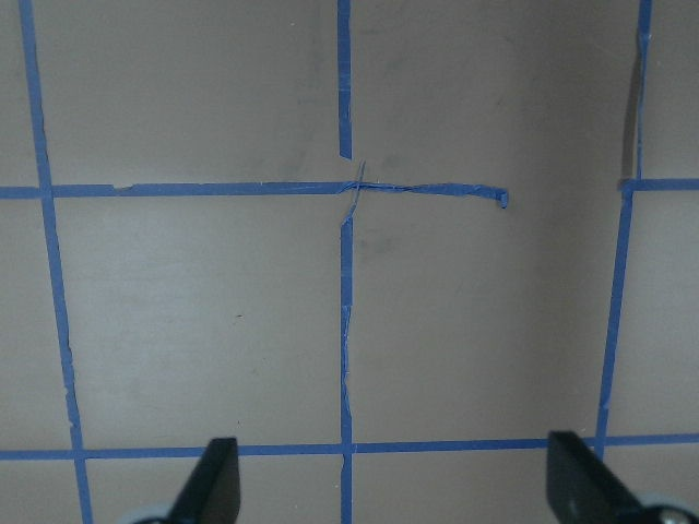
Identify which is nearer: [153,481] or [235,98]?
[235,98]

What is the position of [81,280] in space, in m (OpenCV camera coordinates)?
(-0.227, 0.014, 0.427)

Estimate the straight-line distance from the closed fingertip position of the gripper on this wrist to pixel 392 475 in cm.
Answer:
34.7

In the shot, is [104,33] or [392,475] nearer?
[104,33]

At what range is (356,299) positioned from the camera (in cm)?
43.9

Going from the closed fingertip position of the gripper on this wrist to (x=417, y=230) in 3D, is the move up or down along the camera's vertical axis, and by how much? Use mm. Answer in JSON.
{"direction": "up", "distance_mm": 86}

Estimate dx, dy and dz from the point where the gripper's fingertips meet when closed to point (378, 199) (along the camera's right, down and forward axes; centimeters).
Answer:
(1.0, -11.1, 26.0)

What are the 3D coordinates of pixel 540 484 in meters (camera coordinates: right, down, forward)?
(0.181, 0.211, 0.484)

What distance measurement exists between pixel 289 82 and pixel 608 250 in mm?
303

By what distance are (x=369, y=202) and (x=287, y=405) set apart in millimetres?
197

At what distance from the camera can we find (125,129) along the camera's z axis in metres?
0.402

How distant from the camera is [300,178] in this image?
41.5 centimetres

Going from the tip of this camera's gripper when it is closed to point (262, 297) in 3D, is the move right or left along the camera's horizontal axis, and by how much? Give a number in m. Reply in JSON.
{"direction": "left", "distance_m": 0.088}

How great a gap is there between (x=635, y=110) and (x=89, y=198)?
450 mm

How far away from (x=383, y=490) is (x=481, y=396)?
0.129 metres

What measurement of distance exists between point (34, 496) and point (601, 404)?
0.533 meters

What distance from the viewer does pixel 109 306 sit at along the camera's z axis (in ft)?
1.419

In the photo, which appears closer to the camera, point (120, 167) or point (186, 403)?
point (120, 167)

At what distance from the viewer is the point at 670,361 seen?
1.513 feet

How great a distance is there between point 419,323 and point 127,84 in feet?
1.010

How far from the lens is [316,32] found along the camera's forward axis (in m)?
0.391

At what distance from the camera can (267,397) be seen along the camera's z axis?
45.5 cm

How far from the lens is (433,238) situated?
0.429 metres

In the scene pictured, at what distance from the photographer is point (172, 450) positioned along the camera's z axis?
0.464 meters

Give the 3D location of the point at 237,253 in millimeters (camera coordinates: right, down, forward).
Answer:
(-95, -8, 427)
